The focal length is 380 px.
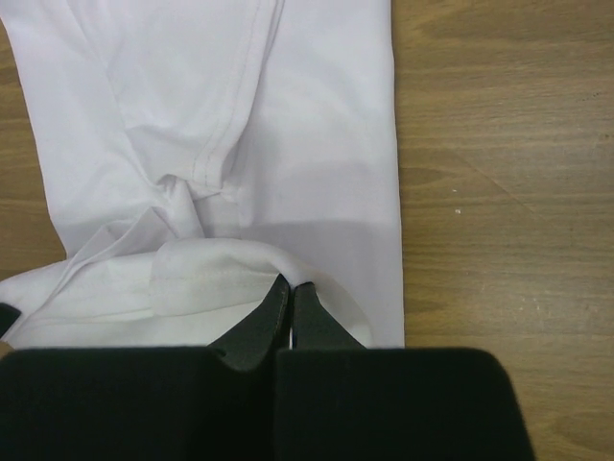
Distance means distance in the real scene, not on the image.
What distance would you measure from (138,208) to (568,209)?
9.59 inches

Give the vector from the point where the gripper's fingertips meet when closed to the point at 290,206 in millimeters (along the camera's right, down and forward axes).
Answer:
(-5, -34, 69)

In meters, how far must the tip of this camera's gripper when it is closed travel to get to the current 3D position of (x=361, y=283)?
0.073

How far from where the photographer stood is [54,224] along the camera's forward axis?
26.2 cm

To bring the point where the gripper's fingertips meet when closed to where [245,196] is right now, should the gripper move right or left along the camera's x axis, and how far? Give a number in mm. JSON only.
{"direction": "left", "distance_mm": 33}

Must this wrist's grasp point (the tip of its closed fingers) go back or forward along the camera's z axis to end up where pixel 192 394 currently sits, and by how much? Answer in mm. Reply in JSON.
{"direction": "back", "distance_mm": 116}

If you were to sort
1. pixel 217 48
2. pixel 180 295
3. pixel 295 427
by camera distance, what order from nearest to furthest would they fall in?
pixel 295 427 → pixel 180 295 → pixel 217 48

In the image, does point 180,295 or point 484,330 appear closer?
point 180,295

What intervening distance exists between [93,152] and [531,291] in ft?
0.912

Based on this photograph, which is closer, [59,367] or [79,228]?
[59,367]

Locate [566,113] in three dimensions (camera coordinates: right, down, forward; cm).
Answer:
(12.2, -5.6, 17.7)

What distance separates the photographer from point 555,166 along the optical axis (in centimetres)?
18.2

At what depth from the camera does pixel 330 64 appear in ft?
0.646

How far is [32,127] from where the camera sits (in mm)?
262

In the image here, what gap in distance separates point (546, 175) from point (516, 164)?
15mm

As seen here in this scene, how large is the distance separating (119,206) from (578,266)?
0.878 feet

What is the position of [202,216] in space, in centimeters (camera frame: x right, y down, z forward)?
(-6.7, -1.0, 23.7)

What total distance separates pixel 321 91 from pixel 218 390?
0.608 ft

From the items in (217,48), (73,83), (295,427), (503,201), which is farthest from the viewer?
(73,83)

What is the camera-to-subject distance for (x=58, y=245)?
0.912 feet

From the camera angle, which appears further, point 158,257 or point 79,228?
point 79,228

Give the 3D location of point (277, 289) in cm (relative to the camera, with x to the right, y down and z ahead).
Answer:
(-1.0, 1.9, 12.4)

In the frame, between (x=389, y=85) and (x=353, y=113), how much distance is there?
0.074 feet

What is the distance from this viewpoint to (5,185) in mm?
281

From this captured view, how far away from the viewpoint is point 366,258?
20.9 centimetres

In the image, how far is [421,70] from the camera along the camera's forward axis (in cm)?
19.0

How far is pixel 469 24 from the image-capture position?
0.593 ft
